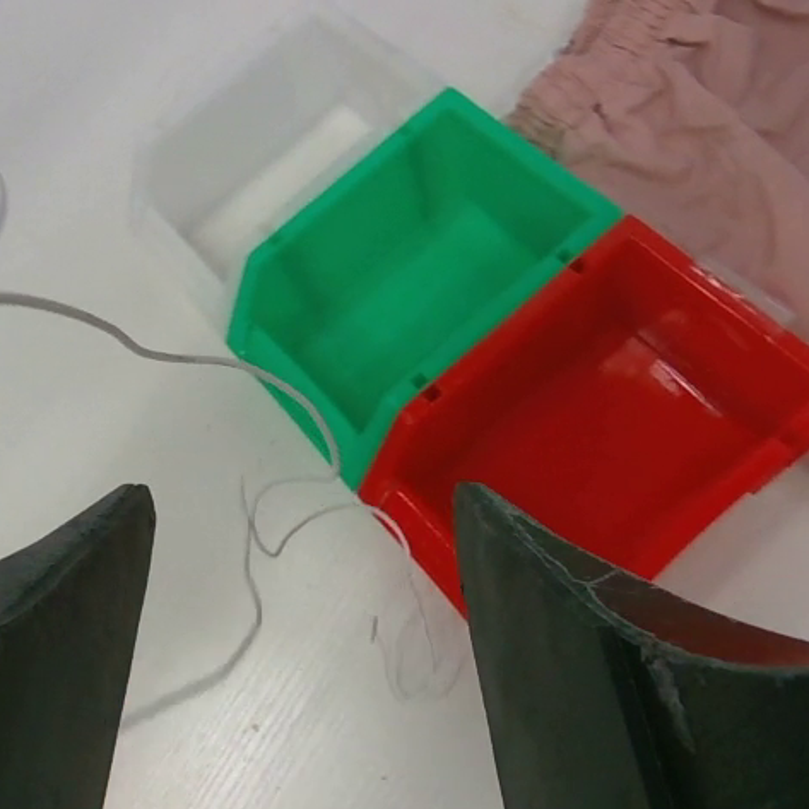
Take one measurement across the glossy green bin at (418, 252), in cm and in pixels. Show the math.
Physical size ~ 16.8 cm
Opposite edges: (292, 383), (525, 143)
Size in pixels = sqrt((525 - 292)**2 + (383 - 143)**2) = 334 px
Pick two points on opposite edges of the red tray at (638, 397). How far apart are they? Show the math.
Physical size ~ 11.8 cm
Opposite edges: (507, 320), (692, 537)
Size in pixels = sqrt((692 - 507)**2 + (537 - 320)**2) = 285 px
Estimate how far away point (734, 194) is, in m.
0.356
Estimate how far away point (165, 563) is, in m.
0.426
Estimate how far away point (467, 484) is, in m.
0.148
